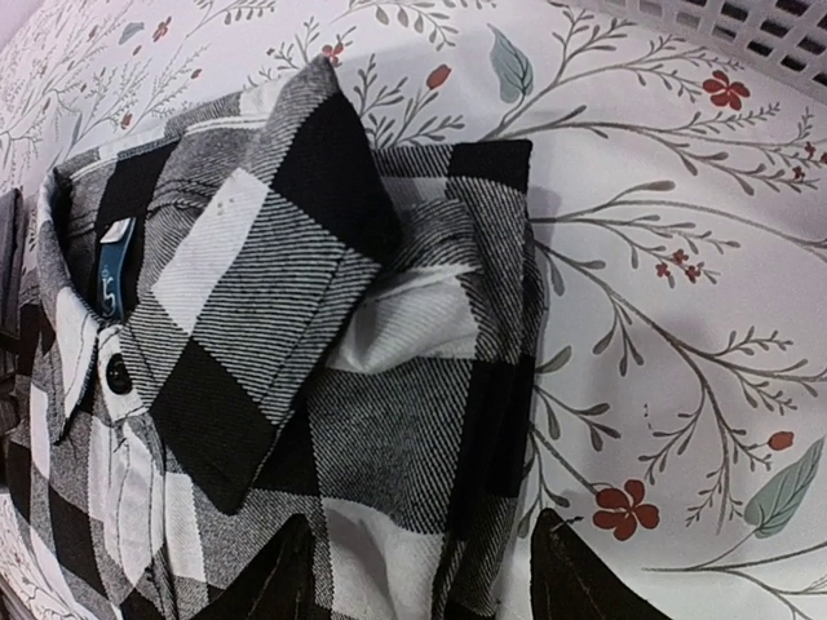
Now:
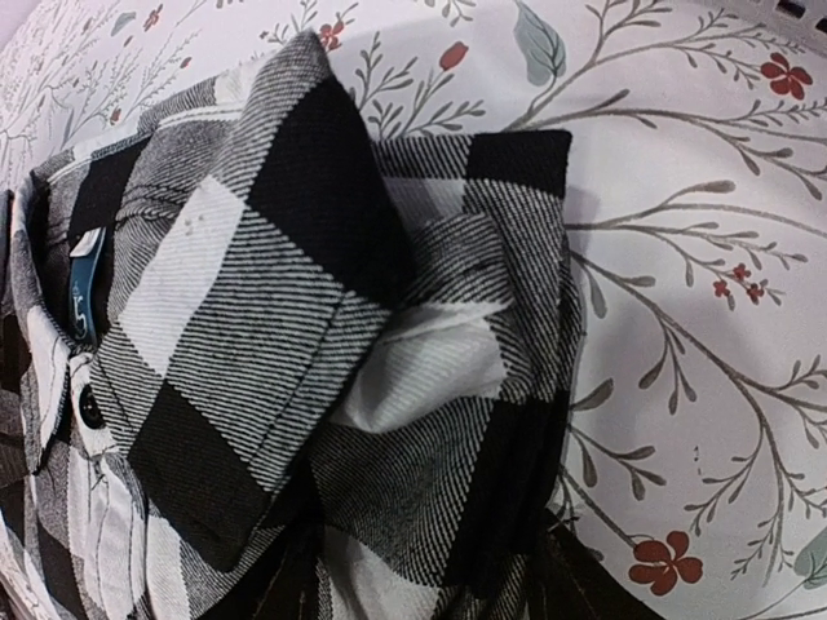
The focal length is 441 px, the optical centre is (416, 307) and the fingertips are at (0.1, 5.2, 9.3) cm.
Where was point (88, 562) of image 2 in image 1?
[108, 521]
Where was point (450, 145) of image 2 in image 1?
[436, 152]
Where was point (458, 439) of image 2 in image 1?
[443, 395]
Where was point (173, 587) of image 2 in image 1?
[189, 537]
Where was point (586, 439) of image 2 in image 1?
[549, 398]
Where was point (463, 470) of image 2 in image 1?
[454, 425]
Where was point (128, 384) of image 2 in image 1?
[156, 344]
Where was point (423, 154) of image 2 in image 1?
[413, 159]
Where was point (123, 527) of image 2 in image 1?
[143, 485]
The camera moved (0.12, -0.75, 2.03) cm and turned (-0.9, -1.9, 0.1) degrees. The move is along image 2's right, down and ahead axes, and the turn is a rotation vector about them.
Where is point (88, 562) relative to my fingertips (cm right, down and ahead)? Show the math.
Match in image 1: (108, 521)
Lens distortion: too large to triangulate
Depth ≈ 8.9 cm
Right of the camera ≈ -9.6 cm
Down from the camera ≈ 7.5 cm
From the fingertips = (right, down, depth) - fingertips = (-9.6, 7.5, 8.9) - (0.1, 5.2, 9.3) = (-9.7, 2.3, -0.4) cm
If I closed now, would that point be between the fingertips? no
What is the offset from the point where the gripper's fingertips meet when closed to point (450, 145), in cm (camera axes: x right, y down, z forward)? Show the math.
Match in image 1: (436, 152)
Lens distortion: small
Without the rotation = (436, 152) rotated by (0.9, 1.9, -0.1) degrees = (451, 144)
Disparity in x = 451 - 450 = 1 px, too small to triangulate
Depth ≈ 8.3 cm
Right of the camera ≈ 0.7 cm
Down from the camera ≈ -3.2 cm
From the fingertips = (right, down, depth) - fingertips = (0.7, -3.2, 8.3) - (0.1, 5.2, 9.3) = (0.6, -8.4, -1.0) cm
If I closed now, would that point be between the fingertips? no
